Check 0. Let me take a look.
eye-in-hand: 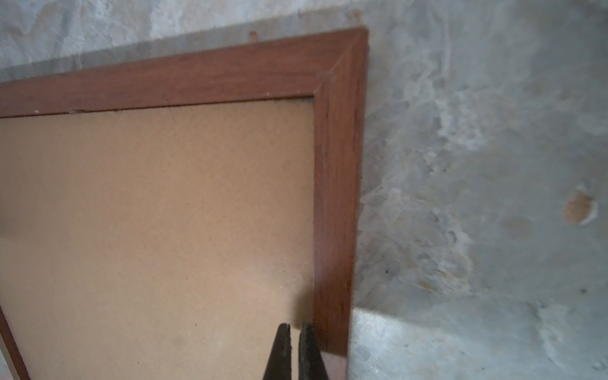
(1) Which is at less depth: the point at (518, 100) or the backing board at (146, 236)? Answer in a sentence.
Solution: The nearer one is the point at (518, 100).
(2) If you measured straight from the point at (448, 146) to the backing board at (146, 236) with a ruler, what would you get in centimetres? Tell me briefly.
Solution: roughly 14.5 cm
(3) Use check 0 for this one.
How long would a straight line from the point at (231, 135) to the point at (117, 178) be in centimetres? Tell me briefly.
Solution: 7.4 cm or so.
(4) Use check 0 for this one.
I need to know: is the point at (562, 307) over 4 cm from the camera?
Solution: yes
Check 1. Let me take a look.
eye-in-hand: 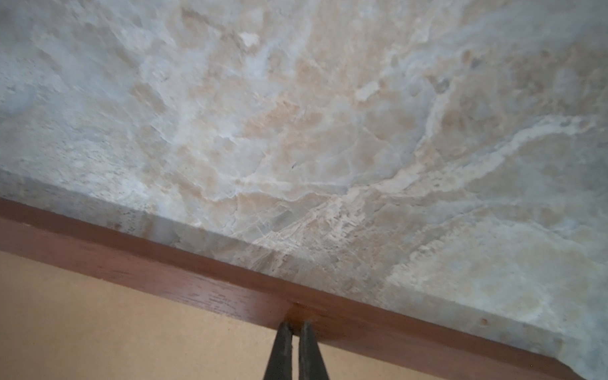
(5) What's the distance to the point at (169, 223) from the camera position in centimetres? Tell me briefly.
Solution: Close to 10.3 cm.
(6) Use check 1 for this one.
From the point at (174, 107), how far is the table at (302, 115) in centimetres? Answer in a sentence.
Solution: That's roughly 5.5 cm.
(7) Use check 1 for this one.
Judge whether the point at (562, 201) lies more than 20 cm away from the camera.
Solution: no
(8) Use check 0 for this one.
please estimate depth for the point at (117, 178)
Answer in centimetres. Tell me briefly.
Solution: About 11.6 cm from the camera.
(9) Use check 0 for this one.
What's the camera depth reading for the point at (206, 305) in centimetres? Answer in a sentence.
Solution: The camera is 11.6 cm from the point at (206, 305).
